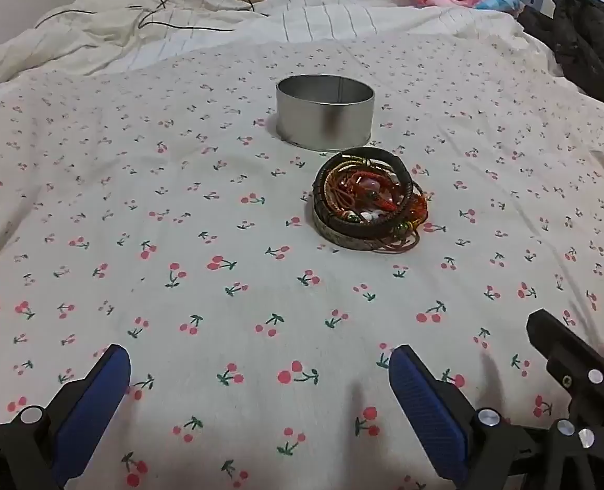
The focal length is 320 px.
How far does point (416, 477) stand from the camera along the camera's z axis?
0.356 ft

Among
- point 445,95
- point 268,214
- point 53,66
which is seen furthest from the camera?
point 53,66

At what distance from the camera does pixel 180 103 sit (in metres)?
0.36

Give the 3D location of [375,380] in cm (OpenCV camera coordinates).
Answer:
(3.6, 6.3, 14.0)

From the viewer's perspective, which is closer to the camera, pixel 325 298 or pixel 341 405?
pixel 341 405

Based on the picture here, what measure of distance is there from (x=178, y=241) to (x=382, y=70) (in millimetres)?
431

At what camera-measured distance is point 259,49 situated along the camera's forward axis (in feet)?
1.70

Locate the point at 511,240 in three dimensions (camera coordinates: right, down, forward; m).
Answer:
(0.159, -0.005, 0.205)

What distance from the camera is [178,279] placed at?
181 mm

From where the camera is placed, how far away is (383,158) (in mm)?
238

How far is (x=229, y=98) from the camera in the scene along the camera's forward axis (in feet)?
1.24

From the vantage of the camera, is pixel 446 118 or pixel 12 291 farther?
pixel 446 118

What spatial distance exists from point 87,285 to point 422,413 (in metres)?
0.22

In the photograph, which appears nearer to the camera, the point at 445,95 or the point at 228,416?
the point at 228,416

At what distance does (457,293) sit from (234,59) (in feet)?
1.73

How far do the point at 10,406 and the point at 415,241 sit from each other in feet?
0.90

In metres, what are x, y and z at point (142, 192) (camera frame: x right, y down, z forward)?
(-0.141, -0.049, 0.260)

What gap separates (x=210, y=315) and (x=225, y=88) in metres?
0.35

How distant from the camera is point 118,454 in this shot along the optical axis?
106 millimetres

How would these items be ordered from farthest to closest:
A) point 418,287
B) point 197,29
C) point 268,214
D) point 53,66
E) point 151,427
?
point 197,29
point 53,66
point 268,214
point 418,287
point 151,427

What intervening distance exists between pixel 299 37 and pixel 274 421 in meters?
0.73

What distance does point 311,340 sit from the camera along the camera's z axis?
0.15m

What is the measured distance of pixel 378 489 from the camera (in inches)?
4.20
